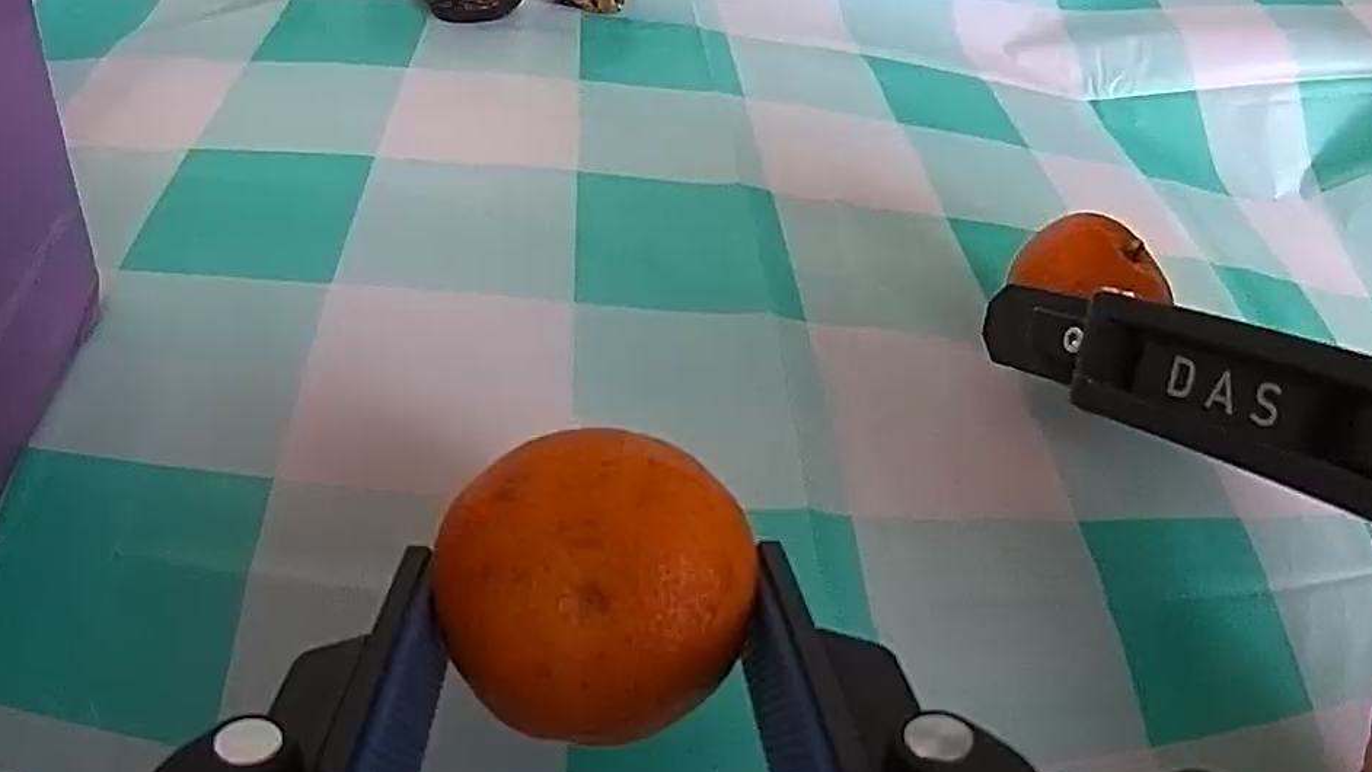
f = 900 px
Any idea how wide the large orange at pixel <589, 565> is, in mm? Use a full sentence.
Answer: The true width of the large orange at pixel <589, 565> is 39 mm.
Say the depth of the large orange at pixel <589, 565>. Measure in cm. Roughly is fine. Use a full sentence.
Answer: The camera is separated from the large orange at pixel <589, 565> by 10 cm.
